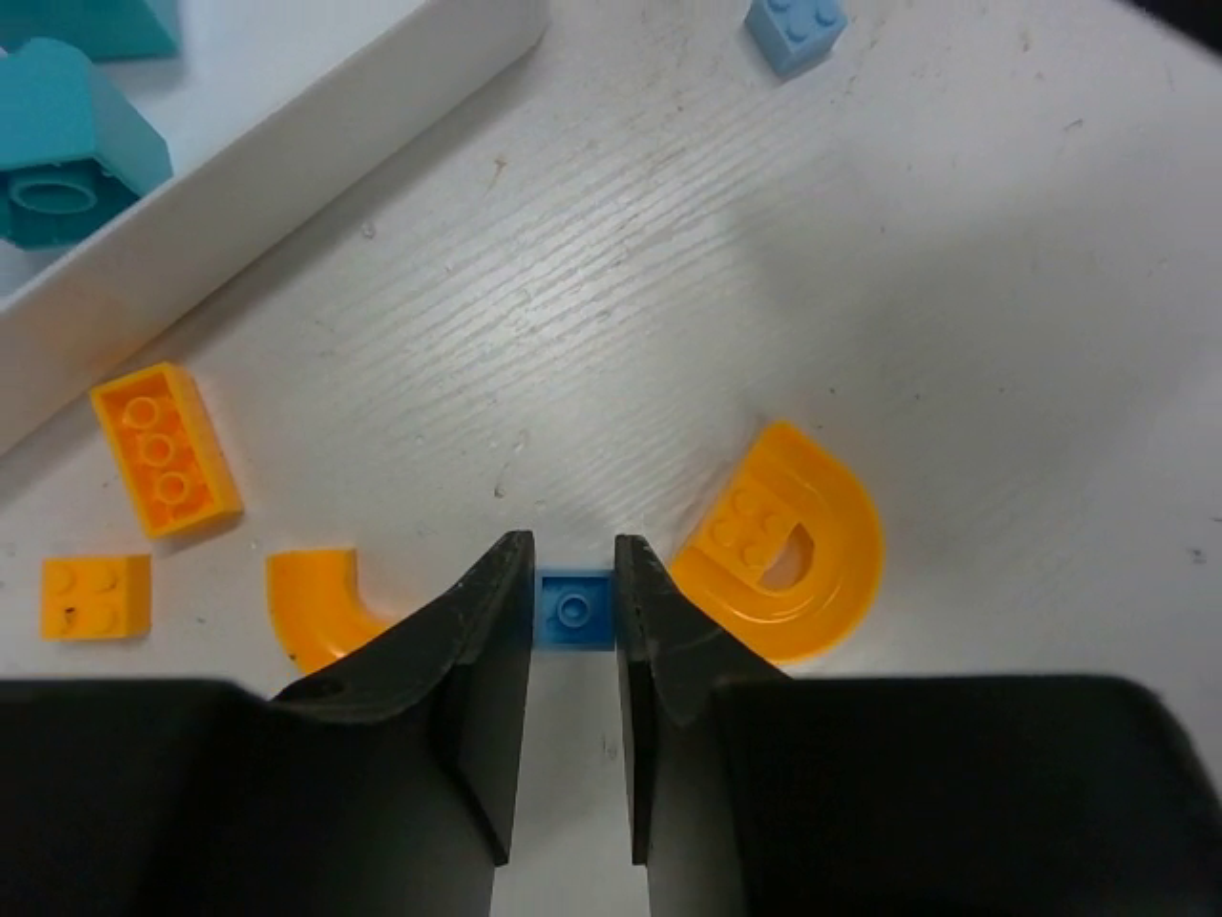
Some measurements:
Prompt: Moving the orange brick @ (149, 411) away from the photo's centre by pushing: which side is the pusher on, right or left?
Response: right

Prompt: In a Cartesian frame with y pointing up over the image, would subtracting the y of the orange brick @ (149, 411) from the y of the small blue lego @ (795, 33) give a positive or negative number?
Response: positive

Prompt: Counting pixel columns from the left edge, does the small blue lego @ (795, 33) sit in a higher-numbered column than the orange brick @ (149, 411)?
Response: yes

